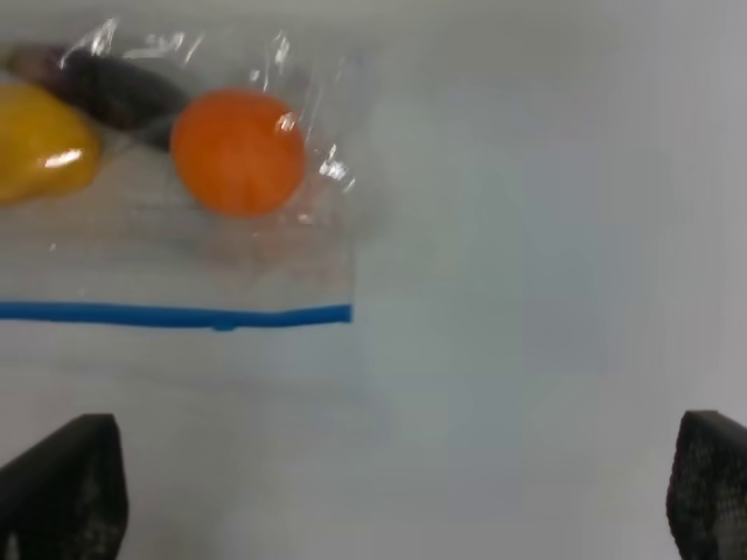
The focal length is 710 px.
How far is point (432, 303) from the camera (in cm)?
42.3
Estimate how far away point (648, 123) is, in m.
0.435
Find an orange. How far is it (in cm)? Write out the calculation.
Position in the image: (237, 153)
Edges: (172, 152), (304, 152)
Size in pixels = 304 - 172 = 132 px
Physical size ≈ 7.8 cm
Depth = focal length * physical size / size in pixels = 710 * 7.8 / 132 = 42.0 cm
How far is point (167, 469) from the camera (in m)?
0.422
